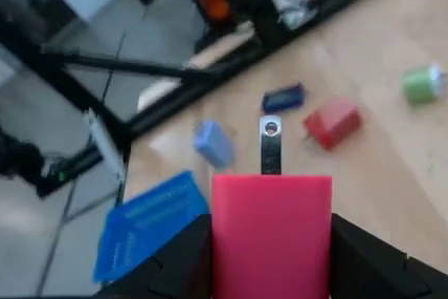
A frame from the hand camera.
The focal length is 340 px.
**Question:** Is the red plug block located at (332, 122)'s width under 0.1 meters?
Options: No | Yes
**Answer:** Yes

